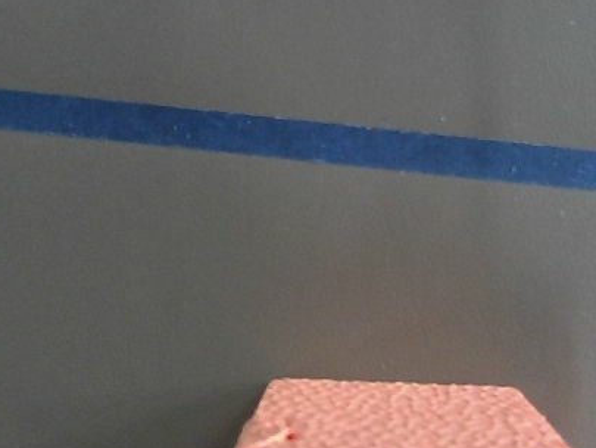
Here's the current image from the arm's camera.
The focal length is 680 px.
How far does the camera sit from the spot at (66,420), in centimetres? 17.0 cm.
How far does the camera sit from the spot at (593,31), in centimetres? 15.8 cm.
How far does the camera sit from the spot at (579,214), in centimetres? 15.9 cm.
